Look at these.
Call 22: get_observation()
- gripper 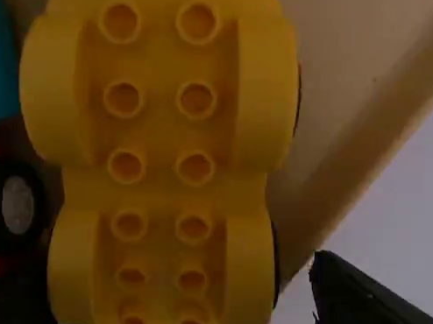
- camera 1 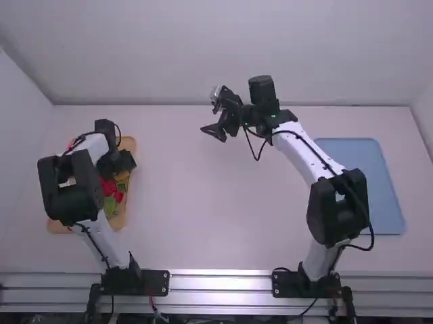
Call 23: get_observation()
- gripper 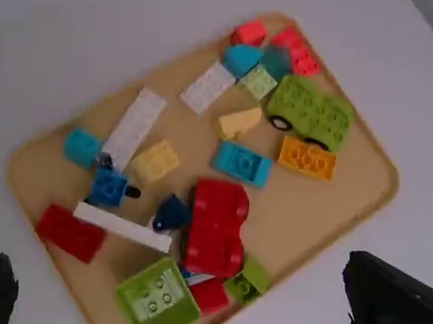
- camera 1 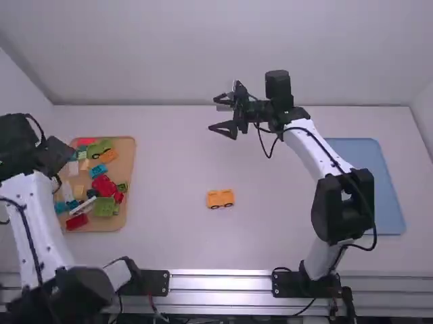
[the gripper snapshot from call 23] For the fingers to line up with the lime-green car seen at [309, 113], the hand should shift 15 cm right.
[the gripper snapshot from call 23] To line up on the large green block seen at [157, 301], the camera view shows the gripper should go down.
